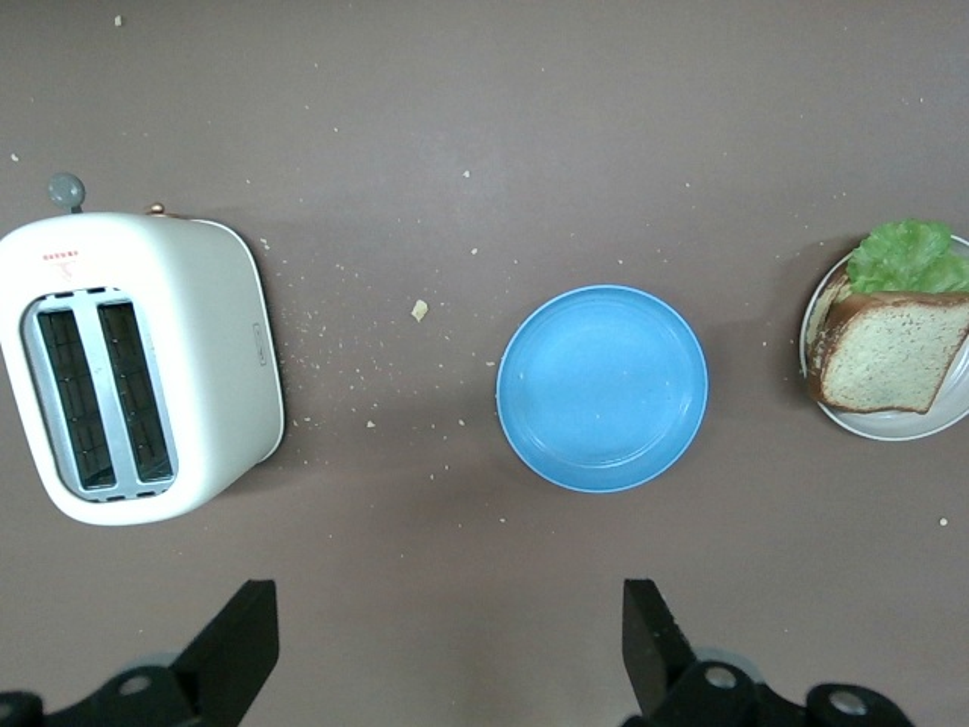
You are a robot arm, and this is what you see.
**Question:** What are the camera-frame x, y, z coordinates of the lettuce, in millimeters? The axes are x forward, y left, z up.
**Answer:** (514, -369, 100)

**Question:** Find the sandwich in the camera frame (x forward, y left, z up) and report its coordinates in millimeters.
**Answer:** (490, -334, 34)

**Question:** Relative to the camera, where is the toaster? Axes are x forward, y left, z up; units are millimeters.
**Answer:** (426, 257, 22)

